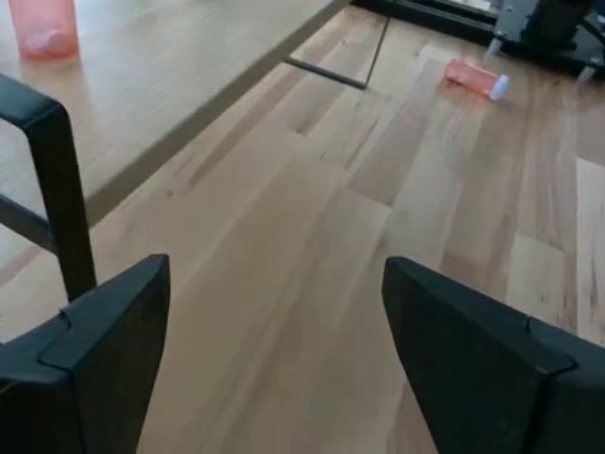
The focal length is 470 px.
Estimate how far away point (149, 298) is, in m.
0.086
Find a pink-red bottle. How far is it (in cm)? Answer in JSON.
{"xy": [42, 22], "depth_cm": 17.4}
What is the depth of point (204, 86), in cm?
17.7
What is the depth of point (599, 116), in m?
0.496
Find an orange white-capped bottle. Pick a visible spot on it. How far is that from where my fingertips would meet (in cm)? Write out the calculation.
Where the fingertips would meet: pixel (286, 279), depth ~ 11.0 cm
Orange white-capped bottle: pixel (476, 78), depth ~ 50.3 cm
Ahead = object depth - fingertip depth = 50.3 - 11.0 = 39.3 cm
Right of the fingertips ~ 24.2 cm
Down from the fingertips ~ -14.7 cm
Distance = sqrt(ahead**2 + right**2 + down**2) = sqrt(39.3**2 + 24.2**2 + (-14.7)**2) = 48.4 cm
